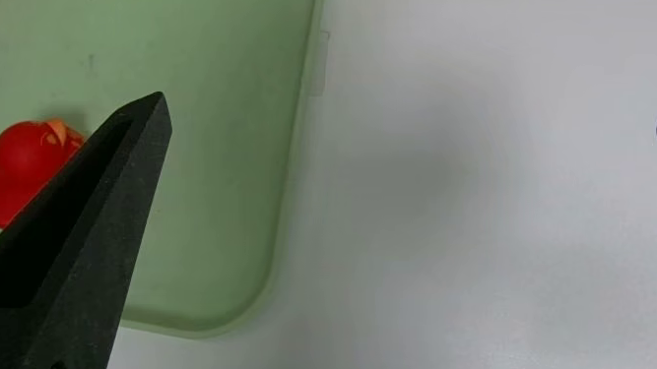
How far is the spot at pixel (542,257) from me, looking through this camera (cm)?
It's roughly 26.0 centimetres from the lens.
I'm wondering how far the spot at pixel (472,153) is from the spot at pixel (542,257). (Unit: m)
Looks like 0.051 metres.
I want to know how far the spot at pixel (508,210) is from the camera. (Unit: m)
0.265 metres from the camera.
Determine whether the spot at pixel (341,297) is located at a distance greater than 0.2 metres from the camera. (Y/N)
Y
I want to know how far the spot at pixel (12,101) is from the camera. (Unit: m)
Its depth is about 0.306 metres.
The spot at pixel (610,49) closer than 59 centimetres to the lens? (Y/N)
Y
